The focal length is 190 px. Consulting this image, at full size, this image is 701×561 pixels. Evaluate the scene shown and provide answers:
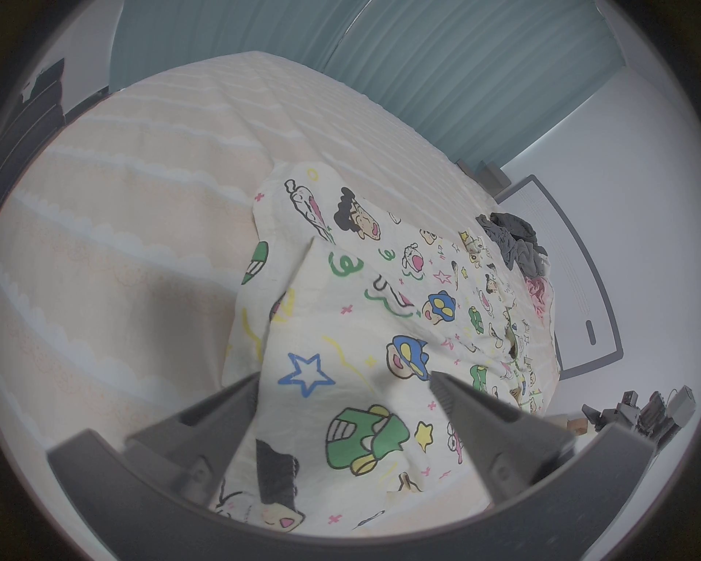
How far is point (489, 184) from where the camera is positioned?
4.529 ft

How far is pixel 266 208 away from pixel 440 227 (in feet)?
1.055

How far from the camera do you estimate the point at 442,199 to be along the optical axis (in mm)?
443

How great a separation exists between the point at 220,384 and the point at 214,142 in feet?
0.739

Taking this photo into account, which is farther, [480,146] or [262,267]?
[480,146]

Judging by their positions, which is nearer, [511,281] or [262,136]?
[262,136]

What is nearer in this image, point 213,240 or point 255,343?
point 255,343

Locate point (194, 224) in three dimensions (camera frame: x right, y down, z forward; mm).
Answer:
(-112, -41, 109)

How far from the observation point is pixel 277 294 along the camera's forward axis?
10.9cm

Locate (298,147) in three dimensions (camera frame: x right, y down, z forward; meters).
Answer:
(-0.066, -0.170, 0.207)

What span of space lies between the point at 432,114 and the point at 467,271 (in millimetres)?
1397

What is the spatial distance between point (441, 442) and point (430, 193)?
0.458 metres

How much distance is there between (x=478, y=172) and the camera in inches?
57.36

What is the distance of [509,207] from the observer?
125.9 centimetres

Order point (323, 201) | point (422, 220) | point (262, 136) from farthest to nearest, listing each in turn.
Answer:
1. point (422, 220)
2. point (262, 136)
3. point (323, 201)

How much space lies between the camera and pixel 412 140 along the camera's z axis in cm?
64.7

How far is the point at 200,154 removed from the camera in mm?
132

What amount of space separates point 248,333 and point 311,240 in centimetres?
6.8

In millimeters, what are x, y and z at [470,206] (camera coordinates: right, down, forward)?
(469, -289, 630)

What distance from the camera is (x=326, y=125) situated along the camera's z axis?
11.53 inches

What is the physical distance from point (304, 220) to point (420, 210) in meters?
0.265

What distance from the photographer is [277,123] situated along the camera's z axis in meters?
0.213

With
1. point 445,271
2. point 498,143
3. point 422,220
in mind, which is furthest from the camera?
point 498,143
